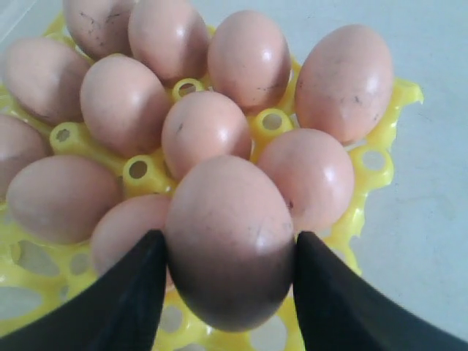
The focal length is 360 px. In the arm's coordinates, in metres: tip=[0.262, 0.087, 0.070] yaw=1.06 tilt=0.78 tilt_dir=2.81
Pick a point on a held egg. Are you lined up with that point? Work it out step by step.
Held egg: pixel (229, 212)
Where the gripper would land, going straight down: (231, 256)
Offset right in the picture ≈ 0.004 m
Offset up in the picture ≈ 0.008 m
Picture right, in the arm's axes = (cos(yaw), sin(yaw)) = (cos(1.06), sin(1.06)) = (0.489, 0.872)
Picture up, in the arm's axes = (-sin(yaw), cos(yaw)) = (-0.872, 0.489)
Move = offset right × picture right + offset up × picture up = 0.004 × (0.489, 0.872) + 0.008 × (-0.872, 0.489) = (-0.005, 0.007) m
Target = tip + move = (0.262, 0.087) + (-0.005, 0.007) = (0.257, 0.094) m
Distance to move = √((-0.005)² + 0.007²) = 0.009 m
Lined up (within 0.02 m)? 0.009 < 0.02, so yes
